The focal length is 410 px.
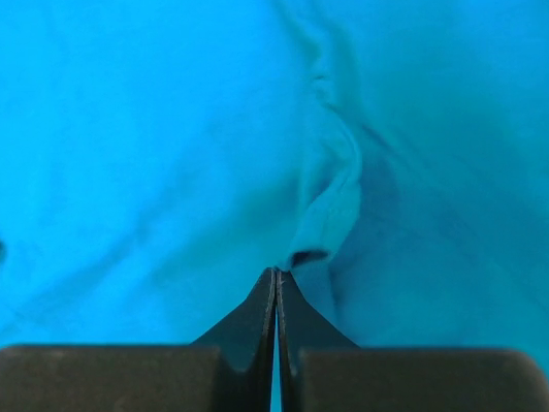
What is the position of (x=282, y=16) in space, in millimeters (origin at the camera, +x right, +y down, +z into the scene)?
(3, -75, 163)

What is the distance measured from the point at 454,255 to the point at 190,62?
0.445 ft

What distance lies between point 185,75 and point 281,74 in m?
0.045

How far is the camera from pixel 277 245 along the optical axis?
0.583 ft

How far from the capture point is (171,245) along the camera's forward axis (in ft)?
0.649

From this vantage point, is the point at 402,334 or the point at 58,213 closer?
the point at 402,334

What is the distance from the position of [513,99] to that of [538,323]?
8.0 centimetres

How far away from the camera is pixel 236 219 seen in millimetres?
183

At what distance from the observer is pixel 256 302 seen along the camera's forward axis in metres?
0.107

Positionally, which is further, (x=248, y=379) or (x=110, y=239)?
(x=110, y=239)

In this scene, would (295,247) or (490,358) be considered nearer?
(490,358)

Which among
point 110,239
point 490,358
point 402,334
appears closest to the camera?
point 490,358

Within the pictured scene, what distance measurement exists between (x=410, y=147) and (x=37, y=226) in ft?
0.663

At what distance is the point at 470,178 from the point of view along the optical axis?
14.3 centimetres

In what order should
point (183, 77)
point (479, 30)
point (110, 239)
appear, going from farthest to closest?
point (110, 239) > point (183, 77) > point (479, 30)

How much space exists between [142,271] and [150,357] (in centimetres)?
18.4

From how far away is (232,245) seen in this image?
0.186 meters

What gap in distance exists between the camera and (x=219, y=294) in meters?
0.192

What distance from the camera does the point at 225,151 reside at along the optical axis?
0.180 meters

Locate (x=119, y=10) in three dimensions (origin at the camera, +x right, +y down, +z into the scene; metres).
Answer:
(-0.072, -0.090, 0.190)

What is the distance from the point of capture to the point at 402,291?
159 millimetres

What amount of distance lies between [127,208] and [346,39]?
129mm

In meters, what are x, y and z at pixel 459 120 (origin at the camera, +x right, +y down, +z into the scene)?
(0.065, -0.030, 0.142)
